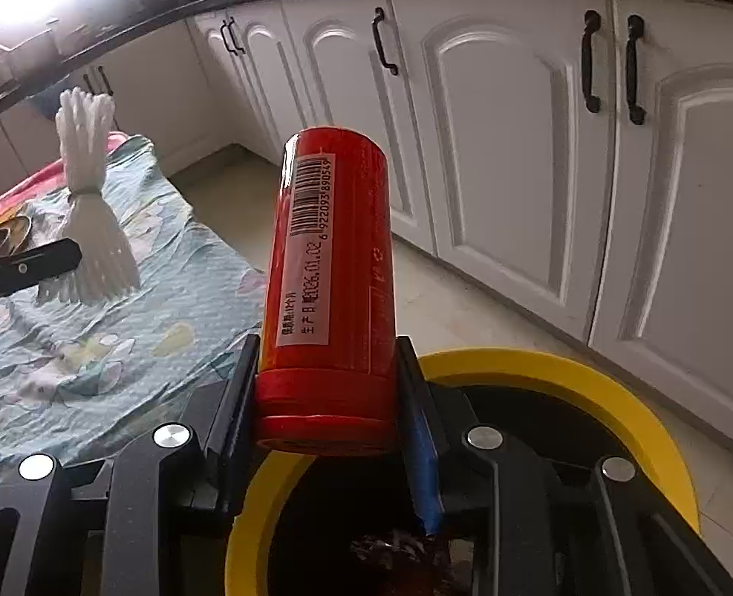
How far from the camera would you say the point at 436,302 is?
1.059 metres

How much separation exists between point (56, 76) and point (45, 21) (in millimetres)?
605

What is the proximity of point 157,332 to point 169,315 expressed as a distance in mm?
18

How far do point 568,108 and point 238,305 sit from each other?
0.473m

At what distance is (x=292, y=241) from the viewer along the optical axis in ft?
0.376

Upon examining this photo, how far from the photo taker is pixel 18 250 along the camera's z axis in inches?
18.16

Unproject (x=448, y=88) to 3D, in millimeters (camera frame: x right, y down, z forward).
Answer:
(138, -331, 670)

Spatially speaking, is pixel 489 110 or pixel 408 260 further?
pixel 408 260

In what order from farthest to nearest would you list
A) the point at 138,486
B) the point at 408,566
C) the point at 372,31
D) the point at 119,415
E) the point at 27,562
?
the point at 372,31 > the point at 408,566 > the point at 119,415 > the point at 138,486 > the point at 27,562

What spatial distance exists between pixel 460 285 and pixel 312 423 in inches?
39.69

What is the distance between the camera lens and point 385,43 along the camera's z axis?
2.342ft

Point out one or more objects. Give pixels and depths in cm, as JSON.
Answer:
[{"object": "yellow-rimmed bin", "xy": [610, 389], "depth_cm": 26.1}, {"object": "red cylindrical can", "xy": [328, 285], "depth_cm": 10.9}, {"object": "floor", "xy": [453, 311], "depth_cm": 103.2}]

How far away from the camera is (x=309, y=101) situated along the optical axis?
3.531 ft

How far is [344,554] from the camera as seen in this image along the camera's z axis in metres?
0.340

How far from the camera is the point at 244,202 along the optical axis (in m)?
1.588

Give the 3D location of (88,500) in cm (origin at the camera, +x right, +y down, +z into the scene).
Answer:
(-4.9, 3.9, 6.6)

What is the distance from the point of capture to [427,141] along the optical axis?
0.802m

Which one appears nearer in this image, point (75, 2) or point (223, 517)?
point (223, 517)
